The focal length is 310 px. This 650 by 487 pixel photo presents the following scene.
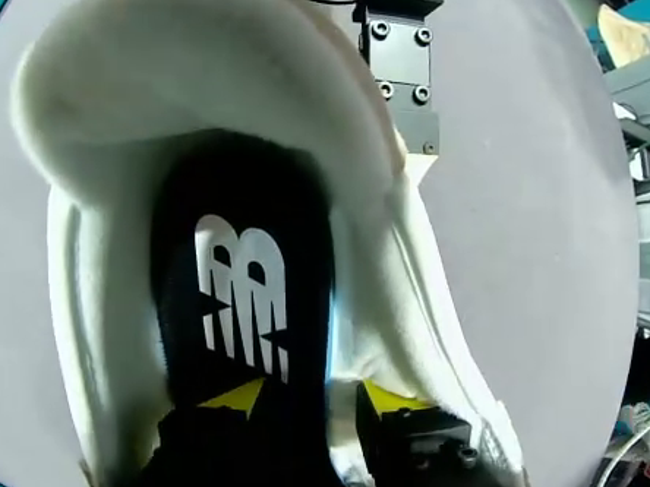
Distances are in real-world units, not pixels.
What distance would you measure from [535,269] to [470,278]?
0.175ft

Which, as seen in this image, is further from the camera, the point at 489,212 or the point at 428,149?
the point at 489,212

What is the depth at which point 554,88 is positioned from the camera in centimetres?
17.2

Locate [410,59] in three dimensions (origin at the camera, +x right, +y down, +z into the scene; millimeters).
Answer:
(25, -56, 79)

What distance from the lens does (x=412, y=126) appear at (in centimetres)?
8.3

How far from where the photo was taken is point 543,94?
169 mm

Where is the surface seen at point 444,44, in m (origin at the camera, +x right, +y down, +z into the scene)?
(0.074, -0.127, 0.156)

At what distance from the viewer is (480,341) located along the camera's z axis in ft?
0.497

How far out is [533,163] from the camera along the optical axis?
0.533 ft

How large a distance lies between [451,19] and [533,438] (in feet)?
1.010

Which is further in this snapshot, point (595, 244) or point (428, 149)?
point (595, 244)

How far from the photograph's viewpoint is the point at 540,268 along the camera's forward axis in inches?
6.32

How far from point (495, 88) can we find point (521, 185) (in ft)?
0.215

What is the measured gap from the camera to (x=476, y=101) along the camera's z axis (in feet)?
0.515

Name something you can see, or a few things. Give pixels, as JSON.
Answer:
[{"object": "shoe", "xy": [166, 81]}, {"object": "black insole", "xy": [243, 284]}]

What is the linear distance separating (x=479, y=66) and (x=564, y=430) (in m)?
0.290

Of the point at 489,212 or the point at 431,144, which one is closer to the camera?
the point at 431,144

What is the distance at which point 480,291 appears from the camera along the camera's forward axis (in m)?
0.152
